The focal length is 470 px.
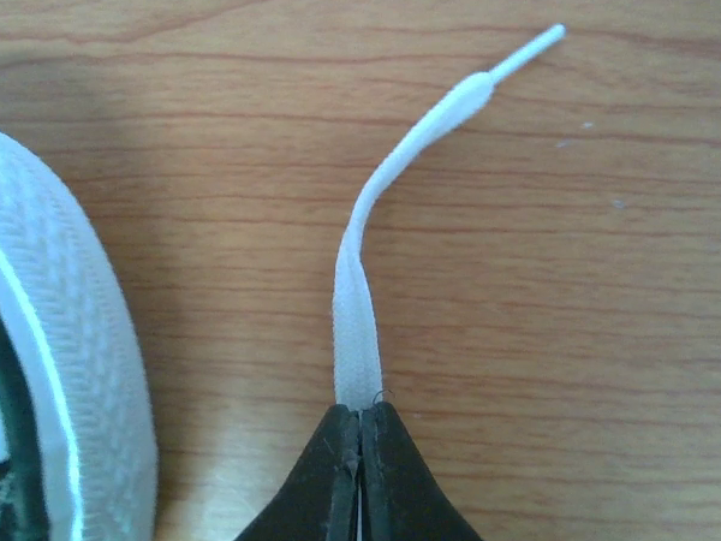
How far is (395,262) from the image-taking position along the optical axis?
0.098m

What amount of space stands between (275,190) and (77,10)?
6.3cm

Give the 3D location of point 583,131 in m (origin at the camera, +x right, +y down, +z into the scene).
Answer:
(0.045, -0.028, 0.094)

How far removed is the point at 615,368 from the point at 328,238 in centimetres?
6.4

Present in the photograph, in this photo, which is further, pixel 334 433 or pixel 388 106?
pixel 388 106

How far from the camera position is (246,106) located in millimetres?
101

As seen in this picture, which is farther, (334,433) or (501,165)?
(501,165)

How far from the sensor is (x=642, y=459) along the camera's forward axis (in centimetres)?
9.4

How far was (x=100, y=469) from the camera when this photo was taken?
0.238ft

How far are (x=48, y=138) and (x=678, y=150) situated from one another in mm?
135

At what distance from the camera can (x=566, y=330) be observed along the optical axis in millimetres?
95

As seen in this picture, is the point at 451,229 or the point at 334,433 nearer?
the point at 334,433

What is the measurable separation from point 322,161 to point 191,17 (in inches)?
1.75

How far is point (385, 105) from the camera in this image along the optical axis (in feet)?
0.322

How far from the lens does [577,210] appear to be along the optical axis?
0.095 metres

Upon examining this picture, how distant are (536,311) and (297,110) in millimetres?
65

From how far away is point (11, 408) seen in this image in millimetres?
67

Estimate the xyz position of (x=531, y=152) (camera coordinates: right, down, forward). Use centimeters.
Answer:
(3.5, -2.4, 9.5)

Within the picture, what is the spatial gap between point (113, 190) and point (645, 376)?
119 millimetres

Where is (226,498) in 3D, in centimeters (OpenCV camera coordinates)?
(-2.9, 4.9, 10.2)

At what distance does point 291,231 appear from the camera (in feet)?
0.329
